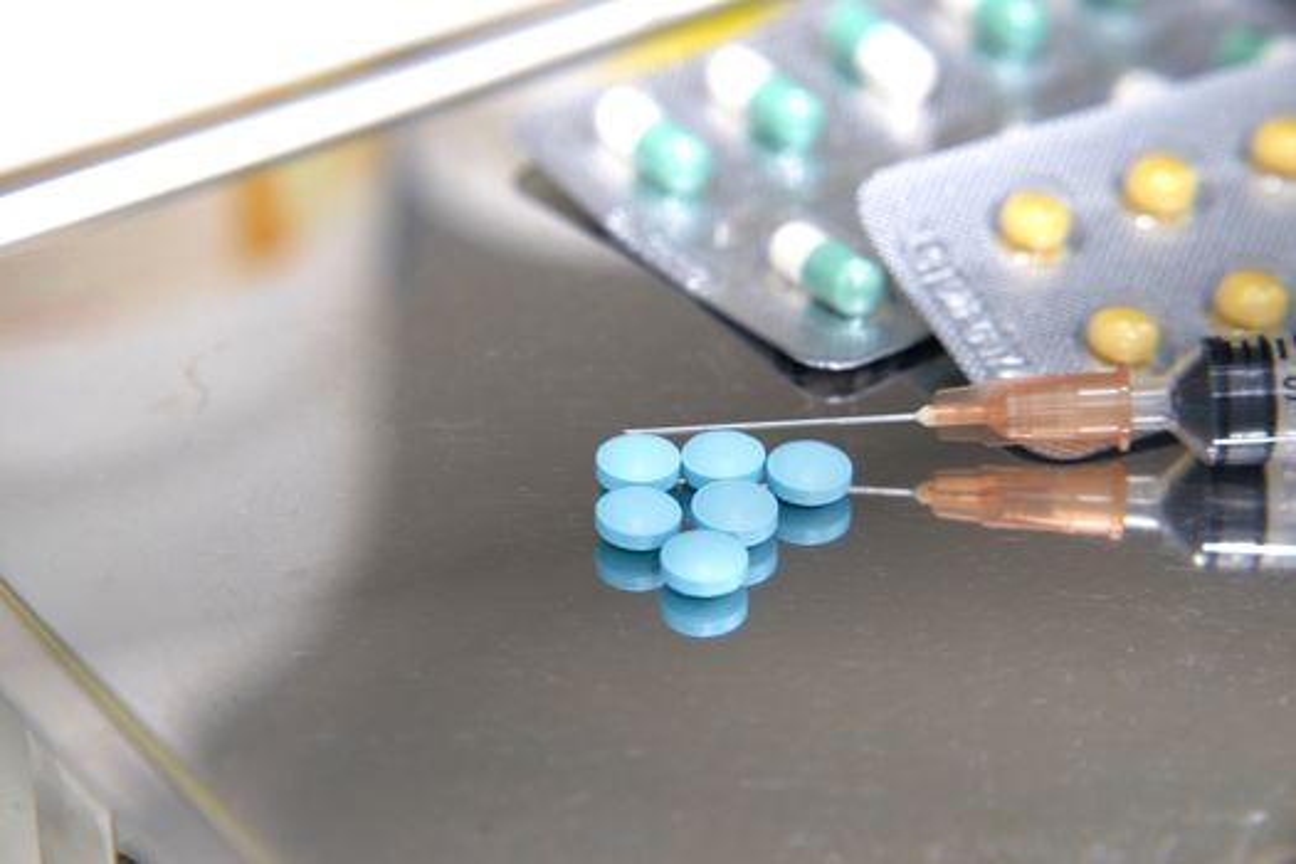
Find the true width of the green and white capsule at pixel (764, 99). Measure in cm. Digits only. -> 0.6
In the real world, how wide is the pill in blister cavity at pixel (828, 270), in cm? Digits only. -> 0.6
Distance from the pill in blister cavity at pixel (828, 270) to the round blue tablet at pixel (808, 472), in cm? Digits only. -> 2.9
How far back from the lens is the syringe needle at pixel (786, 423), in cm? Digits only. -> 27.9
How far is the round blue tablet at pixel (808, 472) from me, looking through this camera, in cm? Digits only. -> 26.7
